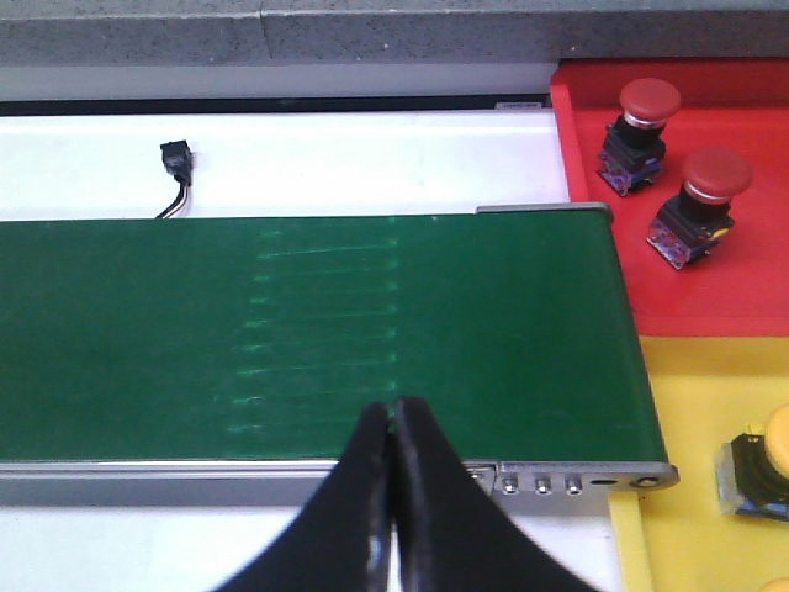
**For the quickest grab of the red tray at (732,292), should the gripper parked at the left or right edge of the picture be used? Format: JSON**
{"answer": "right"}

**To get the red button cap at (650,99) out of the picture by the shortest sideways route, do I slide it right or left? Format: JSON**
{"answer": "right"}

